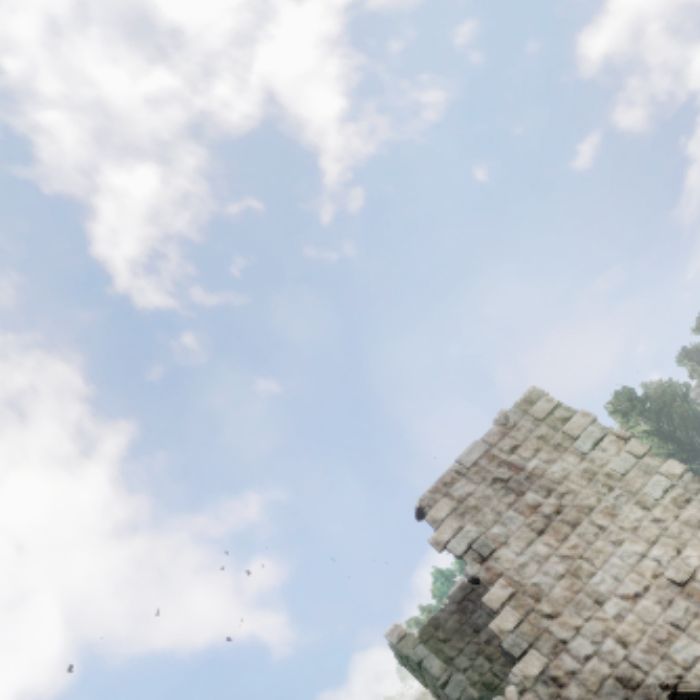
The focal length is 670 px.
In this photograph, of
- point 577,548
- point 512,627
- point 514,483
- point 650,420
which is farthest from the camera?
point 650,420

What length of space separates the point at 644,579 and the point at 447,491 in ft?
13.5

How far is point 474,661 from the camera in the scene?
17.1 m

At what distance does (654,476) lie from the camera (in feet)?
44.7

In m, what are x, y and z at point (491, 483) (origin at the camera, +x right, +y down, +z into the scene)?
(3.04, 2.94, 14.36)

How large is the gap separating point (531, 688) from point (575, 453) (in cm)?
503

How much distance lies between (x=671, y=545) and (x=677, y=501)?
982 mm

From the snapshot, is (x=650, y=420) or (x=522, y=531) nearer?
(x=522, y=531)

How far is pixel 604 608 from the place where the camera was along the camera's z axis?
12053mm

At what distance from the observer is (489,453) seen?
1488 centimetres

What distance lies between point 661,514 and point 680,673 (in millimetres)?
3030

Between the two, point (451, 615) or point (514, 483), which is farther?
point (451, 615)

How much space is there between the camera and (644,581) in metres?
12.2

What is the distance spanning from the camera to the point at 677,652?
37.1 ft

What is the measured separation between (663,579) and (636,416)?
40.6m

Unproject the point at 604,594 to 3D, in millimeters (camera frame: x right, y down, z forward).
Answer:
(4696, 4572, 12237)

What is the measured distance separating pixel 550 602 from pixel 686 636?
2262 millimetres

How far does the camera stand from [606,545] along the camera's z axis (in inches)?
507

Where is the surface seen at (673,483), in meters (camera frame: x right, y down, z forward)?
(6.45, 2.74, 13.48)

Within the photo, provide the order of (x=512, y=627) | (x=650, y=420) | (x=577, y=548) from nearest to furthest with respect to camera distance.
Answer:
(x=512, y=627) < (x=577, y=548) < (x=650, y=420)

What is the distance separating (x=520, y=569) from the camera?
42.3 ft

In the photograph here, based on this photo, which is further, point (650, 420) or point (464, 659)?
point (650, 420)

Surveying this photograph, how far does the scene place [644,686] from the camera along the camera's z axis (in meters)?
11.0
